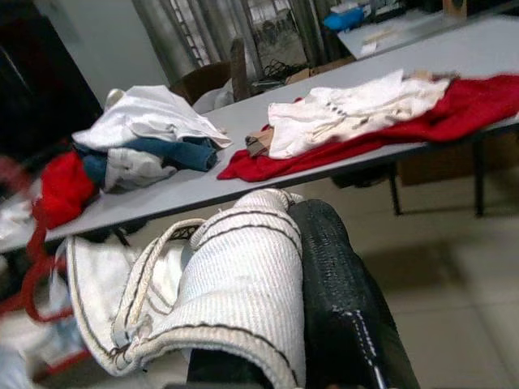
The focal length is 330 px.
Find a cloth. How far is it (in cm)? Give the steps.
Pixel: (330, 113)
Opposite edges: (274, 131), (442, 79)
Size in the image = sqrt((442 - 274)**2 + (131 - 79)**2) = 176 px
Physical size ~ 34.5 cm
Depth = focal length * physical size / size in the image = 330 * 34.5 / 176 = 64.7 cm
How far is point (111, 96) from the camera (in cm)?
89.1
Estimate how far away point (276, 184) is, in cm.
58.5
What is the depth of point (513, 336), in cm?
88.8
